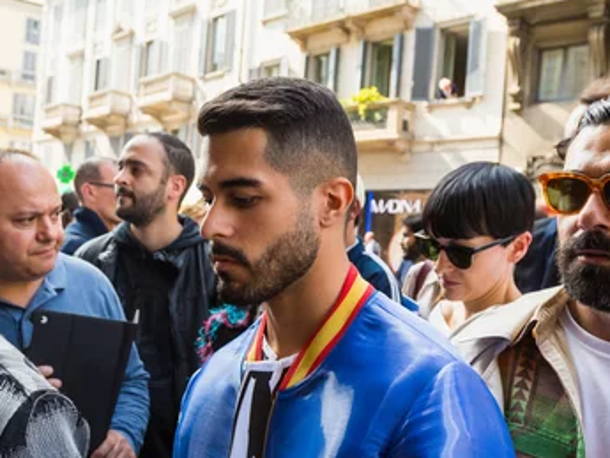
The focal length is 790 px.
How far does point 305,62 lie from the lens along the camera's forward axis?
20890 millimetres

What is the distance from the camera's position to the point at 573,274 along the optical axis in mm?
2048

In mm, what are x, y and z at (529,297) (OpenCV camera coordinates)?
(633, 195, 2247)

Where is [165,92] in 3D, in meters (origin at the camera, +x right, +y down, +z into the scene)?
(-4.39, -4.27, 24.53)

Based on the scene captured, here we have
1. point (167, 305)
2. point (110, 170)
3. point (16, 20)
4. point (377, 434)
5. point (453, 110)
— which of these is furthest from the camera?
point (16, 20)

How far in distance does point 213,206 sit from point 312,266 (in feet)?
1.04

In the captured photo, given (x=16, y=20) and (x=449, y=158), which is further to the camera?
(x=16, y=20)

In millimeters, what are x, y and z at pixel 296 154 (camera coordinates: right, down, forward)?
(-22, -183, 1940)

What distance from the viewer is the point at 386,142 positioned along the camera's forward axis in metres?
18.2

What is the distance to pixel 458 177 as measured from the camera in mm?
3432

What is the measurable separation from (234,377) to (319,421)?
40cm

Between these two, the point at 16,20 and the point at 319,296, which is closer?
the point at 319,296

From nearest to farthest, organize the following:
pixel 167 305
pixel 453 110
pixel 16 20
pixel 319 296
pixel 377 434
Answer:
pixel 377 434 → pixel 319 296 → pixel 167 305 → pixel 453 110 → pixel 16 20

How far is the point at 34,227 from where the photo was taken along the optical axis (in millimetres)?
3004

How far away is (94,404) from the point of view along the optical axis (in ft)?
9.24

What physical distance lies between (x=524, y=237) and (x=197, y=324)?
163 centimetres

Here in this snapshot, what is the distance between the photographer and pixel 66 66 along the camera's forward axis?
31646 millimetres

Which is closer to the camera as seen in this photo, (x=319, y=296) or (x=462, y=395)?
(x=462, y=395)

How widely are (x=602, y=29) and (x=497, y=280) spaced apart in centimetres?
1352

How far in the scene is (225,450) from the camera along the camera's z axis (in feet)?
5.79

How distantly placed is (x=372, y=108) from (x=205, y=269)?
48.1ft

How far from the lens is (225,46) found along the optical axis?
76.9 ft

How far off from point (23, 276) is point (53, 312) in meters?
0.26
